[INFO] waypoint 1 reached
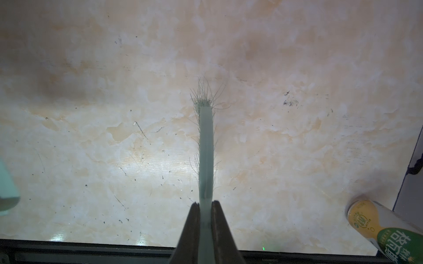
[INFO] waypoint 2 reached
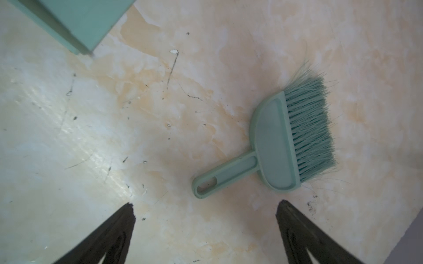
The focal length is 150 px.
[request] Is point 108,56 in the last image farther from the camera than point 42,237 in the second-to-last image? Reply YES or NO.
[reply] NO.
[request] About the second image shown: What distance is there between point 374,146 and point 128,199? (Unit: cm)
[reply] 37.8 cm.
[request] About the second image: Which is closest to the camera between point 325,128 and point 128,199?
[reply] Point 128,199.
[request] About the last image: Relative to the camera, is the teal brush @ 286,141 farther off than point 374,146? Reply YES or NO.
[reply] NO.
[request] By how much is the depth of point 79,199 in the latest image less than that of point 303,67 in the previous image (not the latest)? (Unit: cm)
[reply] 12.0 cm.
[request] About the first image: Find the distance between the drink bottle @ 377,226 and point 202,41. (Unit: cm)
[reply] 40.6 cm.
